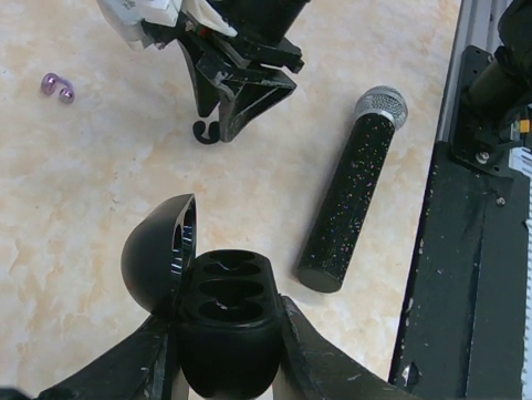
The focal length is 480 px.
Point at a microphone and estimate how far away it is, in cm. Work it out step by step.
Position in the image: (382, 106)
Opposite edges: (332, 180), (370, 195)
Span in pixels = √((370 − 332)² + (195 − 180)²) = 41 px
Real span ≈ 3.6 cm
Depth = focal length × real span / span in pixels = 480 × 3.6 / 41 = 42.1 cm
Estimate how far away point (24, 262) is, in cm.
35.8
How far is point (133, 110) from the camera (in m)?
0.44
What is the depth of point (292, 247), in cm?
42.2
